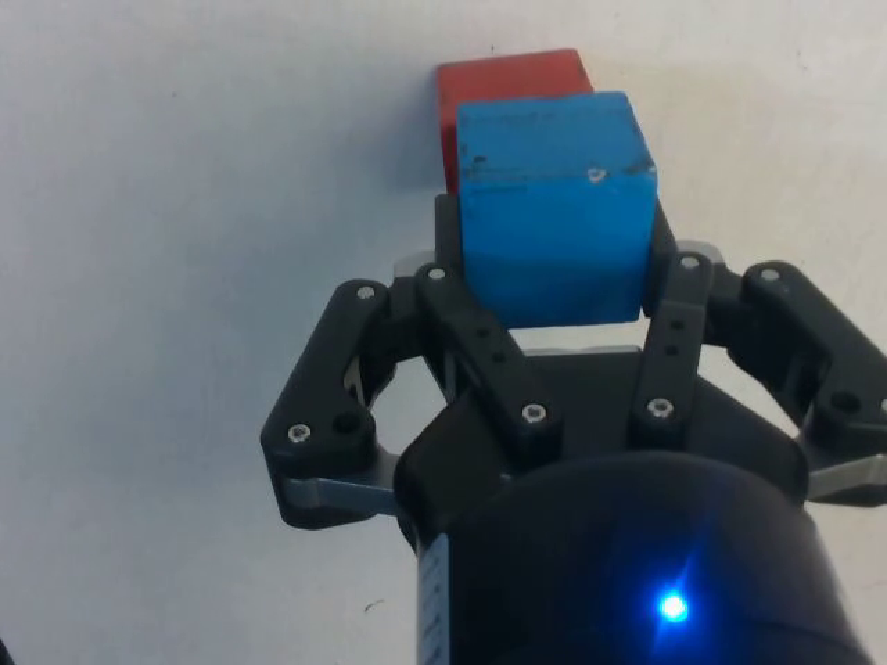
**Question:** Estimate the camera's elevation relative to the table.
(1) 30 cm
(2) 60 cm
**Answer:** (1) 30 cm

